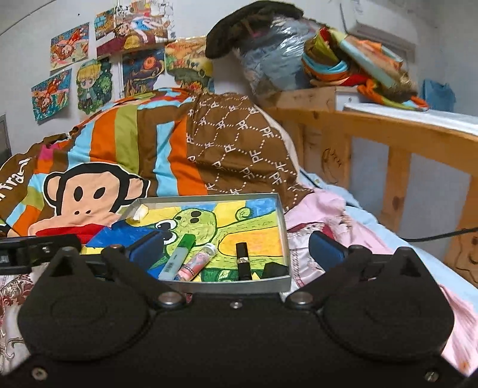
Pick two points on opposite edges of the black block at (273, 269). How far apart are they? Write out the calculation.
Physical size ≈ 3.8 cm
Endpoints: (262, 271), (288, 267)
Size in the image = √((288 − 262)² + (271 − 267)²) = 26 px
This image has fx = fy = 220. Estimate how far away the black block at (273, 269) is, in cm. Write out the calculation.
Depth = focal length × physical size ÷ size in the image = 220 × 3.8 ÷ 26 = 32.2 cm
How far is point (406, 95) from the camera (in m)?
0.542
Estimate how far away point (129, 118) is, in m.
0.652
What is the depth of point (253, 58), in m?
0.917
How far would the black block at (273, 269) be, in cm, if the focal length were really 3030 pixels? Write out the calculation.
Depth = focal length × physical size ÷ size in the image = 3030 × 3.8 ÷ 26 = 442.8 cm
